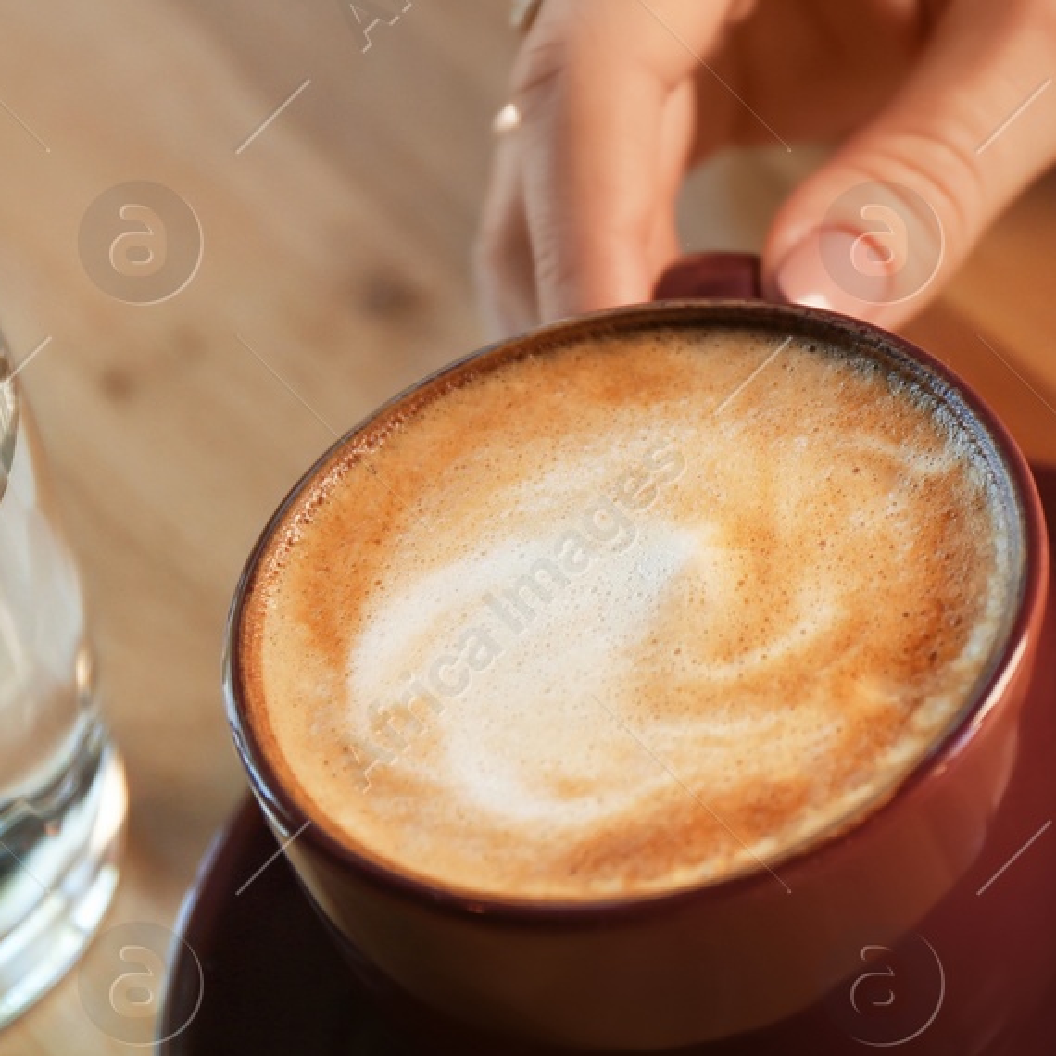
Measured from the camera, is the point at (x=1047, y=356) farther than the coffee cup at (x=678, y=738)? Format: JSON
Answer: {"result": true}
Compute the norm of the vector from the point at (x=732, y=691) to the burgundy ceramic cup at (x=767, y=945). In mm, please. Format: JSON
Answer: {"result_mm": 32}
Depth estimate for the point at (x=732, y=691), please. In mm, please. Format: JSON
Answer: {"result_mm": 367}
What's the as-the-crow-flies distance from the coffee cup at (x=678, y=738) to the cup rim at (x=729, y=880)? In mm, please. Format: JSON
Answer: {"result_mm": 28}
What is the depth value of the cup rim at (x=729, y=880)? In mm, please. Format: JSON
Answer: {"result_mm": 340}
